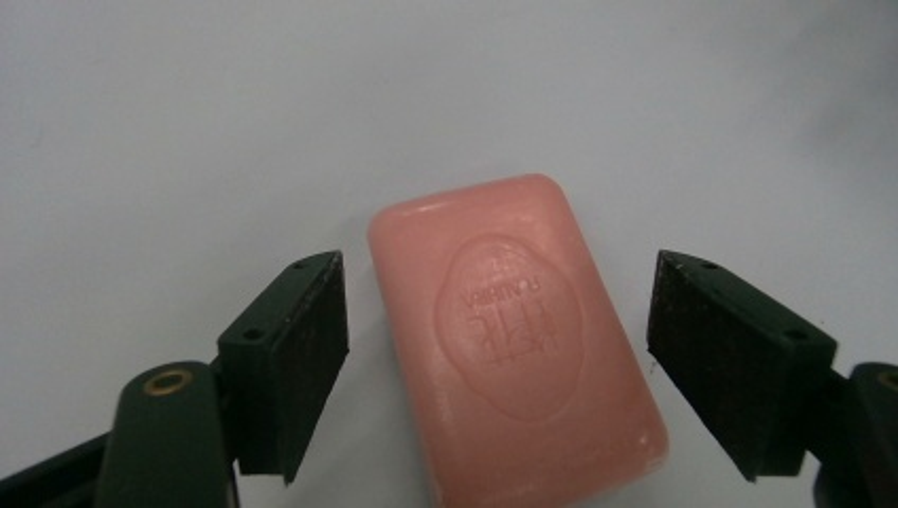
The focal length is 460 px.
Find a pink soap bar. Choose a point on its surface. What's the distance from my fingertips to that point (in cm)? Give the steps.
Where the fingertips would meet: pixel (488, 284), depth ≈ 11.4 cm
Pink soap bar: pixel (541, 428), depth ≈ 9.6 cm
Ahead = object depth − fingertip depth = 9.6 − 11.4 = -1.8 cm
Right of the fingertips ≈ 1.0 cm
Down from the fingertips ≈ 2.9 cm
Total distance = √(ahead² + right² + down²) = √((-1.8)² + 1.0² + 2.9²) = 3.6 cm
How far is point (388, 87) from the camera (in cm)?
16.5
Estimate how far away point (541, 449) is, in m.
0.095
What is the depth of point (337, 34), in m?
0.174
